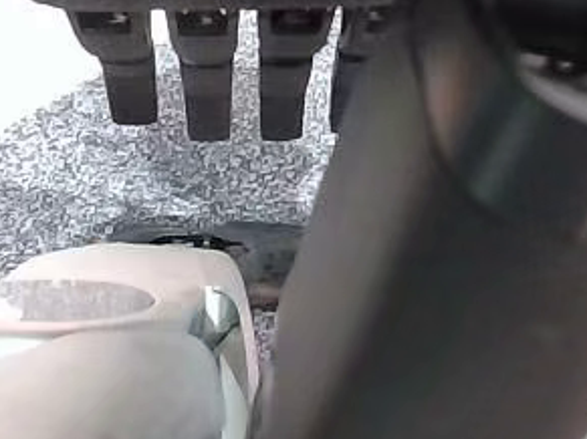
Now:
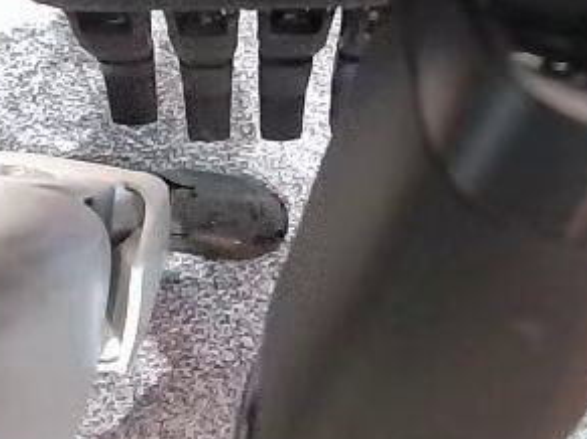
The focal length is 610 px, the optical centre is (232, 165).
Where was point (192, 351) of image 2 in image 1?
hidden
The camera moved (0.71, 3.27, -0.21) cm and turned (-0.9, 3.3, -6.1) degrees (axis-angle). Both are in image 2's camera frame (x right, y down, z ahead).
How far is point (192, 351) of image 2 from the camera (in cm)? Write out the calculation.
Same point in image 1: hidden, so can't triangulate
Estimated depth ≈ 49.1 cm
